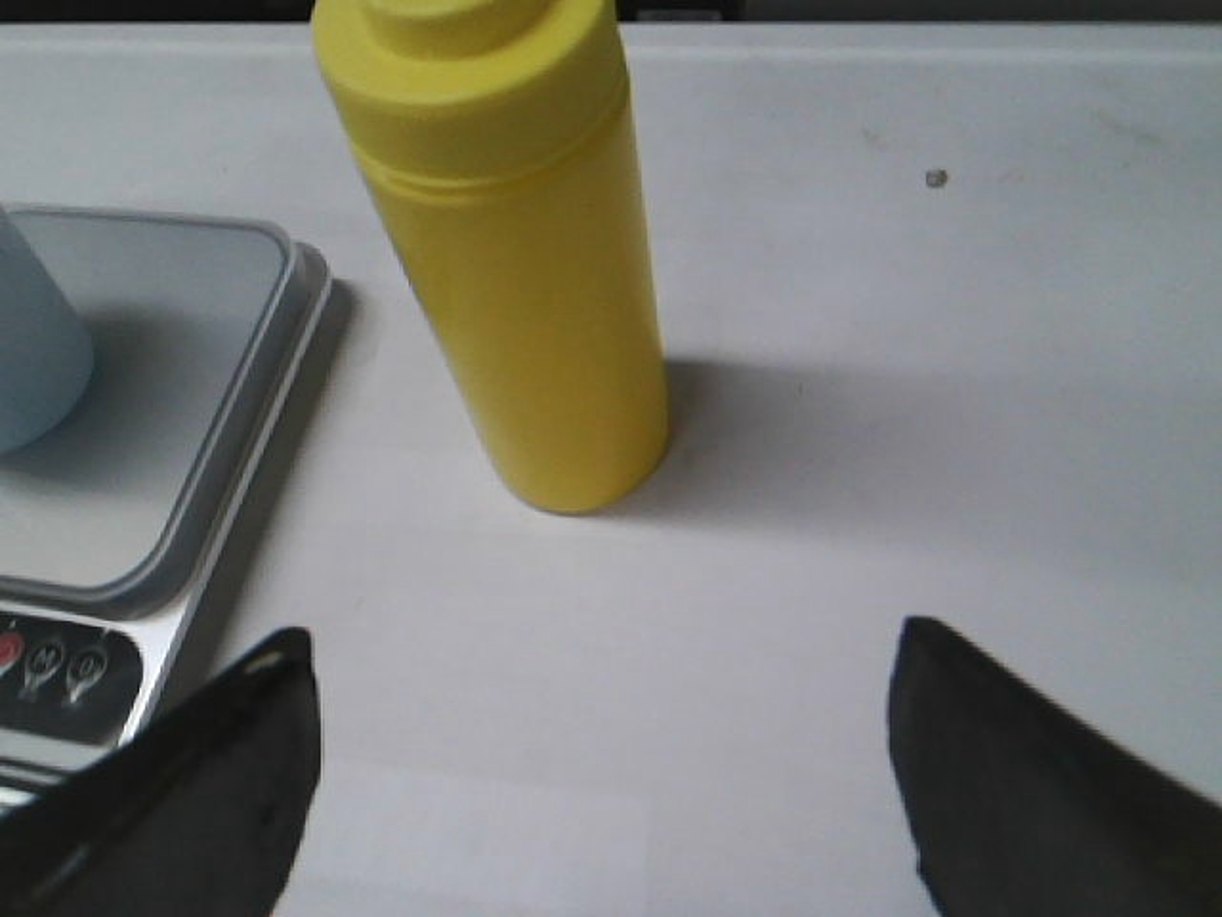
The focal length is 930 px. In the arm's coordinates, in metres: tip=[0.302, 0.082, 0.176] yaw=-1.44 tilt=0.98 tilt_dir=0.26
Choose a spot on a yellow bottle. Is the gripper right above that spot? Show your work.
Yellow bottle: at (485, 109)
Where the gripper would land: (740, 898)
Offset right in the picture ≈ -0.019 m
Offset up in the picture ≈ 0.106 m
Picture right, in the arm's axes = (cos(yaw), sin(yaw)) = (cos(-1.44), sin(-1.44)) = (0.130, -0.991)
Picture up, in the arm's axes = (-sin(yaw), cos(yaw)) = (0.991, 0.130)
Move = offset right * picture right + offset up * picture up = -0.019 * (0.130, -0.991) + 0.106 * (0.991, 0.130) = (0.103, 0.033) m
New position = tip + move = (0.302, 0.082) + (0.103, 0.033) = (0.405, 0.115) m
Distance to move = sqrt(0.103^2 + 0.033^2) = 0.108 m
Lined up (within 0.02 m)? 0.108 >= 0.02, so no
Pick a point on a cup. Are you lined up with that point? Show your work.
Cup: at (44, 339)
Where the gripper would land: (740, 898)
Offset right in the picture ≈ -0.191 m
Offset up in the picture ≈ 0.155 m
Picture right, in the arm's axes = (cos(yaw), sin(yaw)) = (cos(-1.44), sin(-1.44)) = (0.130, -0.991)
Picture up, in the arm's axes = (-sin(yaw), cos(yaw)) = (0.991, 0.130)
Move = offset right * picture right + offset up * picture up = -0.191 * (0.130, -0.991) + 0.155 * (0.991, 0.130) = (0.129, 0.209) m
New position = tip + move = (0.302, 0.082) + (0.129, 0.209) = (0.431, 0.291) m
Distance to move = sqrt(0.129^2 + 0.209^2) = 0.246 m
Lined up (within 0.02 m)? 0.246 >= 0.02, so no
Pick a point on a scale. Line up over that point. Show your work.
Scale: at (201, 310)
Where the gripper would land: (740, 898)
Offset right in the picture ≈ -0.160 m
Offset up in the picture ≈ 0.182 m
Picture right, in the arm's axes = (cos(yaw), sin(yaw)) = (cos(-1.44), sin(-1.44)) = (0.130, -0.991)
Picture up, in the arm's axes = (-sin(yaw), cos(yaw)) = (0.991, 0.130)
Move = offset right * picture right + offset up * picture up = -0.160 * (0.130, -0.991) + 0.182 * (0.991, 0.130) = (0.160, 0.182) m
New position = tip + move = (0.302, 0.082) + (0.160, 0.182) = (0.462, 0.264) m
Distance to move = sqrt(0.160^2 + 0.182^2) = 0.242 m
Lined up already (within 0.02 m)? 0.242 >= 0.02, so no
